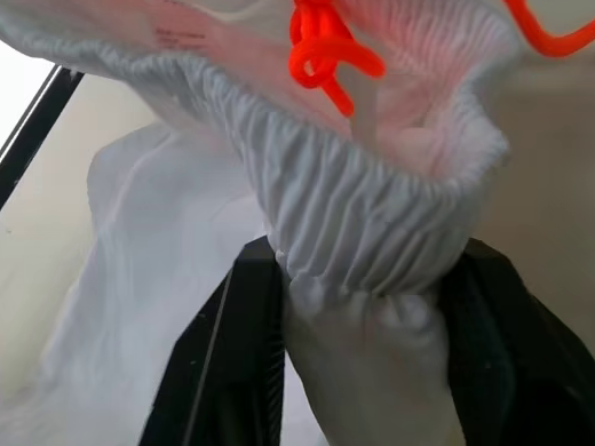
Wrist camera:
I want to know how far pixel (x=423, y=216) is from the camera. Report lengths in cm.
6.2
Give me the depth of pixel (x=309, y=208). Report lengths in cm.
6.4
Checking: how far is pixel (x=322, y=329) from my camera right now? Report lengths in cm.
6.9
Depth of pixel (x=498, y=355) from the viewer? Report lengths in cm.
6.1
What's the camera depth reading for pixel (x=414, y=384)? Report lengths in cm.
7.6
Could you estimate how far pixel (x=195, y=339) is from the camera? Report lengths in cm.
6.5
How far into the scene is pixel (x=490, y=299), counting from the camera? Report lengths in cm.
6.3
